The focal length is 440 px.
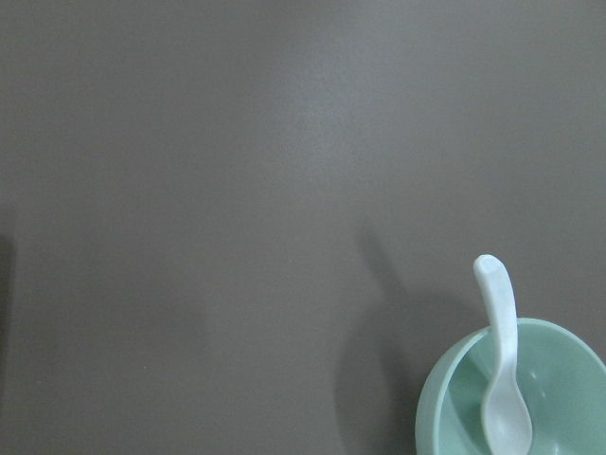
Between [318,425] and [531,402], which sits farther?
[531,402]

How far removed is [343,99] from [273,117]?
58mm

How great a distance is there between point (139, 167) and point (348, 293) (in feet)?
0.50

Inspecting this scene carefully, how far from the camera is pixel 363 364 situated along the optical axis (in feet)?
0.91

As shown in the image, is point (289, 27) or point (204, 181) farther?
point (289, 27)

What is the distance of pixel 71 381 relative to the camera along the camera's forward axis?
0.756ft

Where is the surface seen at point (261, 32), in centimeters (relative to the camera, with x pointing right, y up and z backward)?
(-3.0, 14.4, -32.2)

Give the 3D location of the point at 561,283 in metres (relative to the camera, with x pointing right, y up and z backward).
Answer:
(0.200, -0.042, -0.340)

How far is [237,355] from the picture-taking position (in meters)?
0.26

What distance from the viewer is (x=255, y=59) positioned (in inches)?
12.36

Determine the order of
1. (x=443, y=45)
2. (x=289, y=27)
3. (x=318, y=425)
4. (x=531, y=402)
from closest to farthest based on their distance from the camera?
(x=318, y=425) < (x=531, y=402) < (x=289, y=27) < (x=443, y=45)

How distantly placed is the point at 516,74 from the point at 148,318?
14.15 inches

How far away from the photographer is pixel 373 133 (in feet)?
1.07

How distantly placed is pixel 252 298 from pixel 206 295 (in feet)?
0.09

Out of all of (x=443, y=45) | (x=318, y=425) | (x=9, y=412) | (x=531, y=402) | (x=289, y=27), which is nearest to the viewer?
(x=9, y=412)

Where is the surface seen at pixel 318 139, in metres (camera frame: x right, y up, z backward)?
(0.011, 0.064, -0.312)

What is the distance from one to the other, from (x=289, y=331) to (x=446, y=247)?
0.13 meters

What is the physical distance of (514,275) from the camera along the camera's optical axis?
32.9 centimetres

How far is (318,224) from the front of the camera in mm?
294

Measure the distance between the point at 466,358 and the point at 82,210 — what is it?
0.814 ft

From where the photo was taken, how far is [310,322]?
0.28m

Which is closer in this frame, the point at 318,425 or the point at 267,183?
the point at 318,425

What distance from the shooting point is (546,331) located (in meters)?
0.27
